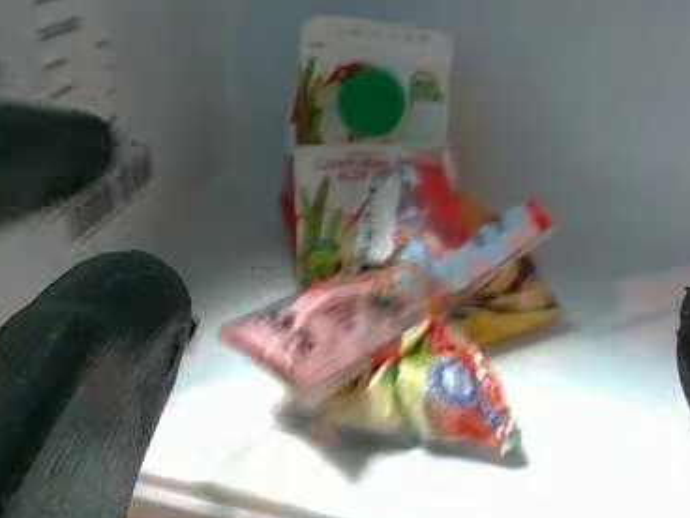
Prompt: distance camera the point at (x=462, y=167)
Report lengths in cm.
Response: 36.2

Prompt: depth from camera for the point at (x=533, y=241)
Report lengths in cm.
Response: 27.7

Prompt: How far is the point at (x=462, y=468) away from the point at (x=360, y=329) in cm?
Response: 6.3

